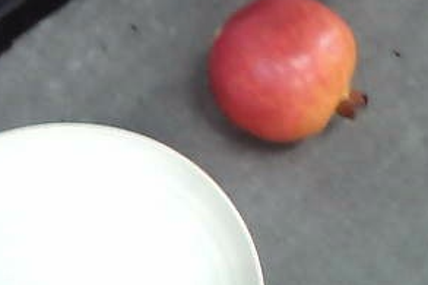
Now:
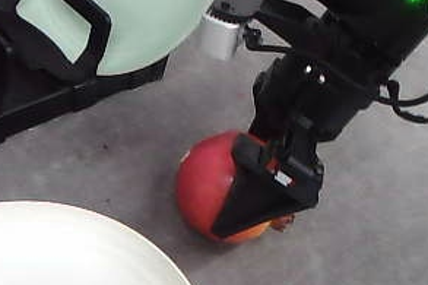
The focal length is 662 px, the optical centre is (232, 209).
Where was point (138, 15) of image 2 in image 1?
out of view
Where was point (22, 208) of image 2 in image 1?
[26, 135]
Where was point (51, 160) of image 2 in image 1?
[68, 58]
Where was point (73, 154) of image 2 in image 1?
[94, 45]
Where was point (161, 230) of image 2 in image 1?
[206, 127]
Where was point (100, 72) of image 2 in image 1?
out of view
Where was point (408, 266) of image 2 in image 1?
out of view
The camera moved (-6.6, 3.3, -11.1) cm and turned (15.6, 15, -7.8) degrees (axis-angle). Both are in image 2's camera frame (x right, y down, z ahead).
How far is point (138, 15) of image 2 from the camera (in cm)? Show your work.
Match in image 1: out of view, so can't triangulate
Depth ≈ 54.6 cm
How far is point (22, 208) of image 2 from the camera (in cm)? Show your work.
Match in image 1: (26, 135)
Lens distortion: small
With the camera's turn undone = (26, 135) rotated by (-15.6, -15, 7.8) degrees = (-186, 275)
Disparity in x = -186 − 22 = -208 px
Pixels from centre = -186 − 232 = -418 px
Depth = (focal length × move right − pixels from centre × move ahead) ÷ disparity = (662 × (-6.6) − (-418) × (-11.1)) ÷ (-208) = (-4369.2 − 4639.8) ÷ (-208) = -9009 ÷ (-208) = 43.3 cm
